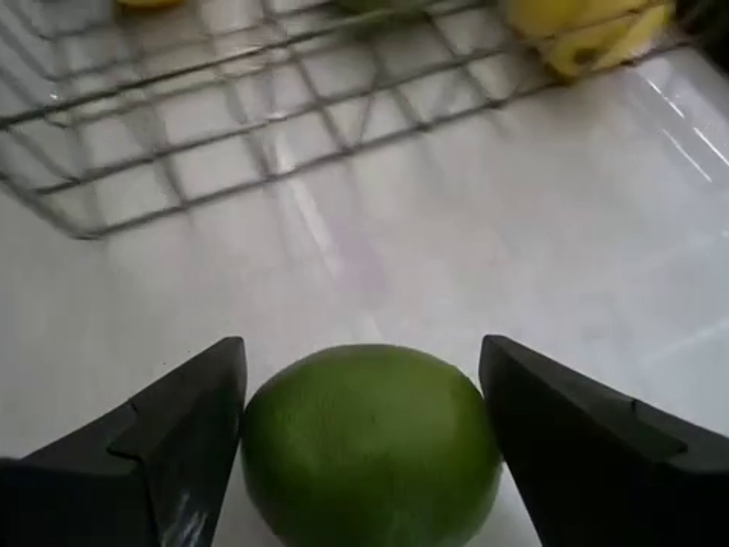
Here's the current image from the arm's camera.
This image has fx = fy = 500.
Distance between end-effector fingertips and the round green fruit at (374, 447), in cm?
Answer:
2.5 cm
